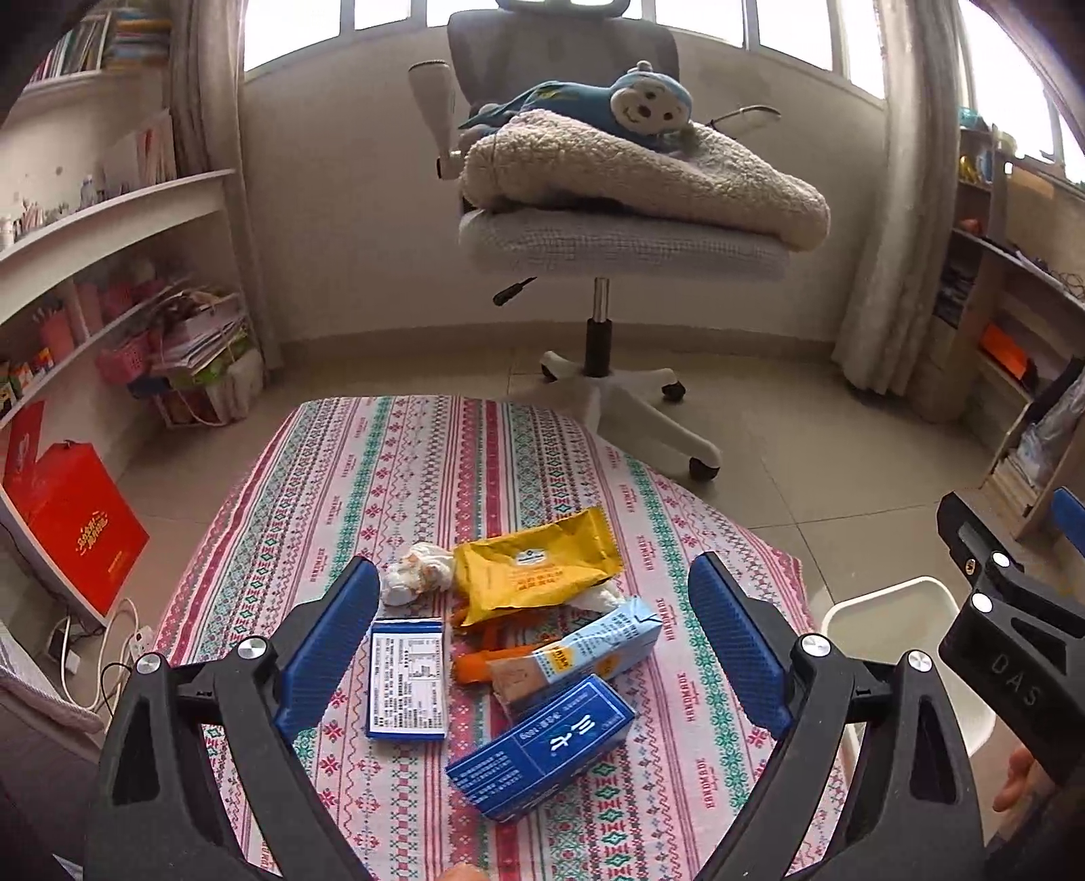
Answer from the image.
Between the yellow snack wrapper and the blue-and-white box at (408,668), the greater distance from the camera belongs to the yellow snack wrapper.
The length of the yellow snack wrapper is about 129 mm.
